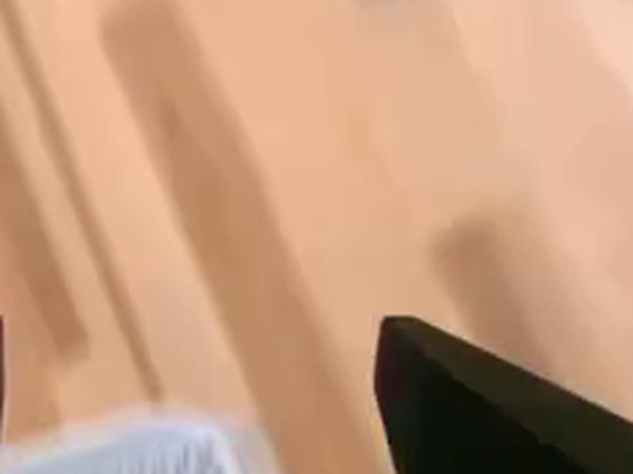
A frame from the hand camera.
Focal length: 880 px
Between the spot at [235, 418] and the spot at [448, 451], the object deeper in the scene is the spot at [235, 418].
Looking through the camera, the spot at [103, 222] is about 39 centimetres away.
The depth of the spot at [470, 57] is 37 centimetres.
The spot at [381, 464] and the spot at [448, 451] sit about 28 centimetres from each other.
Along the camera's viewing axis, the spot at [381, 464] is 36 centimetres out.
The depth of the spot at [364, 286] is 37 centimetres.
